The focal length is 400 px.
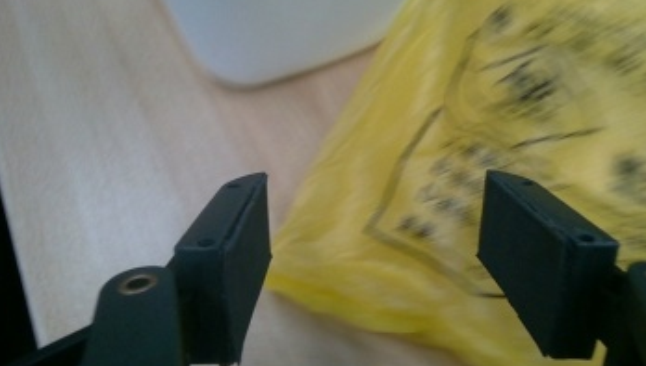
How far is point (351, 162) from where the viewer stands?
15.1cm

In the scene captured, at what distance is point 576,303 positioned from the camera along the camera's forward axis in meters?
0.068

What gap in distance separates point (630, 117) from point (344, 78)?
12.2 cm

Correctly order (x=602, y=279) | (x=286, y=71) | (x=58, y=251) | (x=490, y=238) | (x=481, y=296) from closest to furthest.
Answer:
(x=602, y=279) → (x=490, y=238) → (x=481, y=296) → (x=58, y=251) → (x=286, y=71)

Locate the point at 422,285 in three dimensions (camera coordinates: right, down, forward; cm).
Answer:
(2.9, 3.0, 11.8)

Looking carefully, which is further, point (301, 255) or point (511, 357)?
point (301, 255)

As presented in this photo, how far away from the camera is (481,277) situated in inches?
4.68

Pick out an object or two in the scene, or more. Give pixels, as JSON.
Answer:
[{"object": "bin", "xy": [290, 2]}]

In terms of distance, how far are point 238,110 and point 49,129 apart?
0.075 m

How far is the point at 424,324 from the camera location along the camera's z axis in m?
0.127

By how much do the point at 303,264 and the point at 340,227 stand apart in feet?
0.060

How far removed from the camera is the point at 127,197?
0.149m

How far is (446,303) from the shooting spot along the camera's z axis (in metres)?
0.113

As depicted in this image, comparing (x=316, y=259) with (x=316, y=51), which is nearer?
(x=316, y=259)

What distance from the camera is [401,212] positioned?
0.134 meters

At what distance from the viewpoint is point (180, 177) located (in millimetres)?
153

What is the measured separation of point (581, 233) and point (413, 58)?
0.123 m

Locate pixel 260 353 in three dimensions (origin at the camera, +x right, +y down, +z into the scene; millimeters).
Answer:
(-19, 52, 125)
